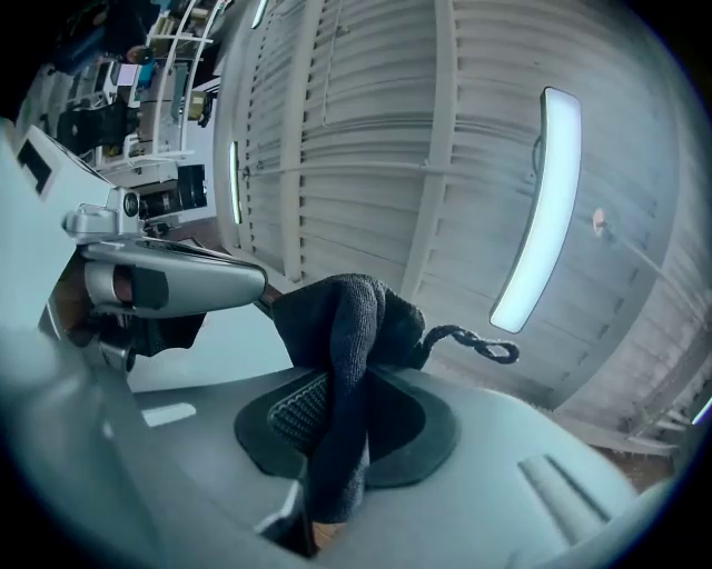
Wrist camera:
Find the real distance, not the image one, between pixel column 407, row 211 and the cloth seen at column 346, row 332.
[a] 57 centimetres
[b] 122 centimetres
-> b
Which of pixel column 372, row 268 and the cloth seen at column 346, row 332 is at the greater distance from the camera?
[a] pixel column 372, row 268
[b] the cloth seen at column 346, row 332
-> a
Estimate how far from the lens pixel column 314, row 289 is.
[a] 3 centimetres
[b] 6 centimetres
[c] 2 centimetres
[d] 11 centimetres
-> d
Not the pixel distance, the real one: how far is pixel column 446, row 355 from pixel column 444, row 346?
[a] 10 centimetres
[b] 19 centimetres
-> a
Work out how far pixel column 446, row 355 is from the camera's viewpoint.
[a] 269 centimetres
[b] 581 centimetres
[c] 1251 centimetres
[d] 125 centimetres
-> d
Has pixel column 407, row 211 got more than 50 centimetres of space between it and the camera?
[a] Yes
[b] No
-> a
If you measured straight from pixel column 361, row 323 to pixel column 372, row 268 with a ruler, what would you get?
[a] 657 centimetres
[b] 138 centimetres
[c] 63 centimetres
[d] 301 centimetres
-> b
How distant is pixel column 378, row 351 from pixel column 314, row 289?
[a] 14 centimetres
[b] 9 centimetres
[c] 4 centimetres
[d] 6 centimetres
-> d
